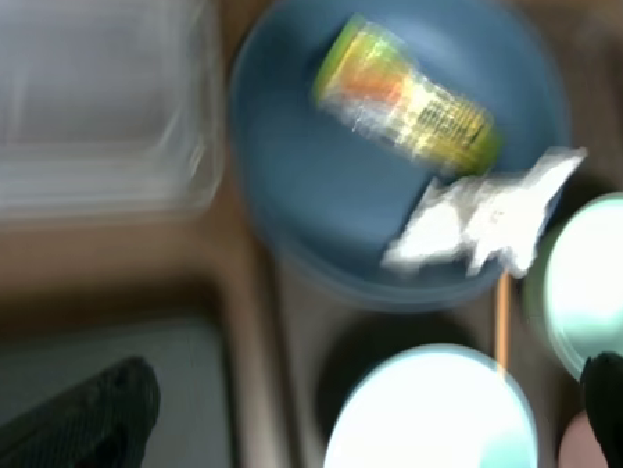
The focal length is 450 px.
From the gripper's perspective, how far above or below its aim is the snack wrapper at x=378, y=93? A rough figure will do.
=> up 2 cm
